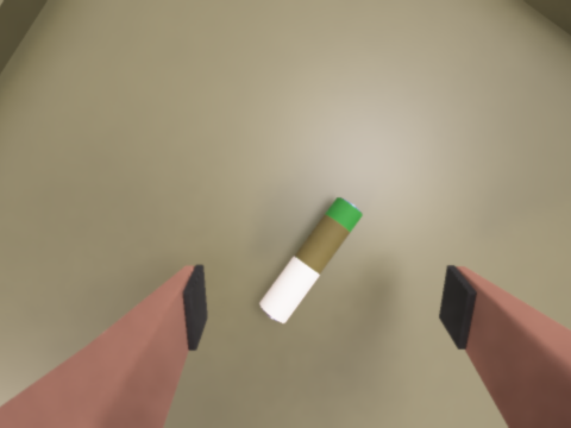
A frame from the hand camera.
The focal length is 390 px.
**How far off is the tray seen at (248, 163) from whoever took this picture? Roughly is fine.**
13 centimetres

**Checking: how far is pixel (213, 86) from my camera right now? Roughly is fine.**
13 centimetres

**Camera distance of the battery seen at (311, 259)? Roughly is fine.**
12 centimetres

